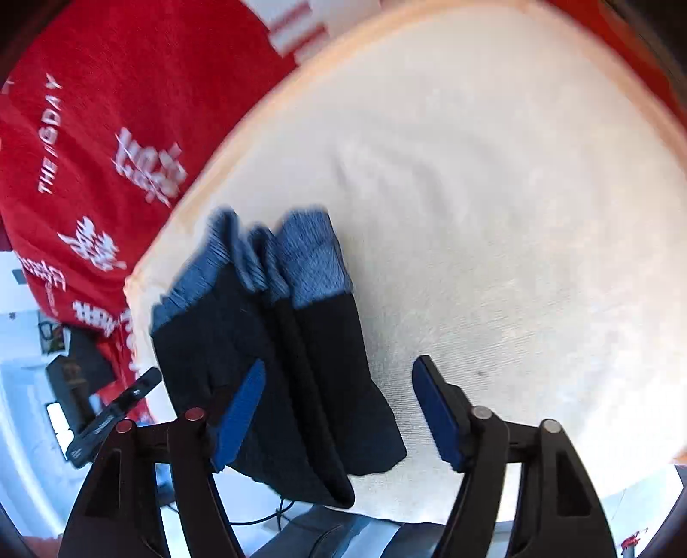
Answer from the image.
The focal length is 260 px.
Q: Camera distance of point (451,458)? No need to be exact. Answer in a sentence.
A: It's roughly 0.07 m from the lens.
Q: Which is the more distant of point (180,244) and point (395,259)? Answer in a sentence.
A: Point (180,244) is farther.
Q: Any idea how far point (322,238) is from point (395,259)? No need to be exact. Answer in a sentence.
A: They're about 0.05 m apart.
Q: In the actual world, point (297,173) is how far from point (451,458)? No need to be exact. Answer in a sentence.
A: That's roughly 0.25 m.
